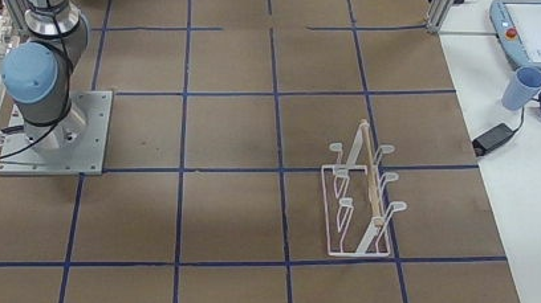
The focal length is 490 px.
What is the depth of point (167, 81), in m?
1.321
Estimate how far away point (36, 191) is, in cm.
115.3
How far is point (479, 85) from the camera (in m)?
1.402
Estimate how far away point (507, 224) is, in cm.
118.5
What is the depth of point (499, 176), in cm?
125.3
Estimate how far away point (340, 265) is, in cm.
105.6
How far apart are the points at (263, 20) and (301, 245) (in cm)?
72.2
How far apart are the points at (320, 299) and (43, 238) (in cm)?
62.0
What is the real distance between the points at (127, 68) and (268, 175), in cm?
50.8
